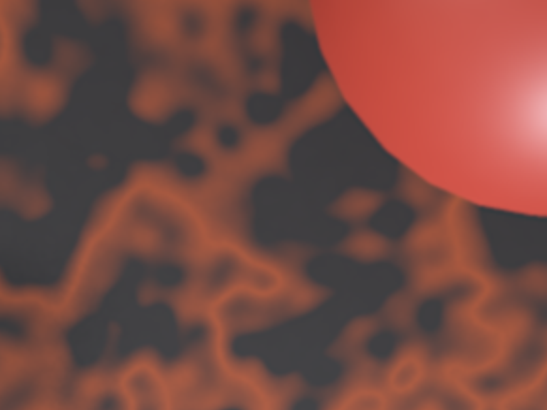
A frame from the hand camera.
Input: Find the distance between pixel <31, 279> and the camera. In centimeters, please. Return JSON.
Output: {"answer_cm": 10}
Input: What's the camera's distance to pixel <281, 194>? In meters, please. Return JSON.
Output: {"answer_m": 0.10}
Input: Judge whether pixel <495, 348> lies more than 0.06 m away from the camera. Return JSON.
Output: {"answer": true}
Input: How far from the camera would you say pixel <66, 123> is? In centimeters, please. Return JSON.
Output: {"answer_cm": 10}
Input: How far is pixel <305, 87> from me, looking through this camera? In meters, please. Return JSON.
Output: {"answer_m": 0.10}
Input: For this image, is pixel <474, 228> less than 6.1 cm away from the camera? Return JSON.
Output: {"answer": false}
